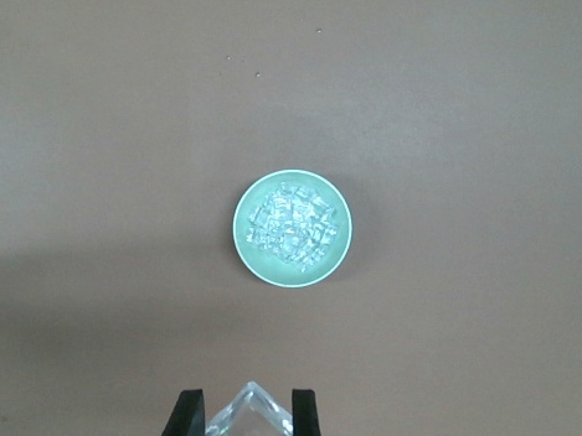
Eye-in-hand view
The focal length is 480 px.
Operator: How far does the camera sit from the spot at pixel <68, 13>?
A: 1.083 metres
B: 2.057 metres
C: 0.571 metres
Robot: C
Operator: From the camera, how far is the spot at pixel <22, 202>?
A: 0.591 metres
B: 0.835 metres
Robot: A
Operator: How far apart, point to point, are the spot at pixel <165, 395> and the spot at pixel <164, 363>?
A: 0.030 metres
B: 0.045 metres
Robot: B
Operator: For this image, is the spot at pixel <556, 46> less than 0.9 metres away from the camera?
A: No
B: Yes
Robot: B
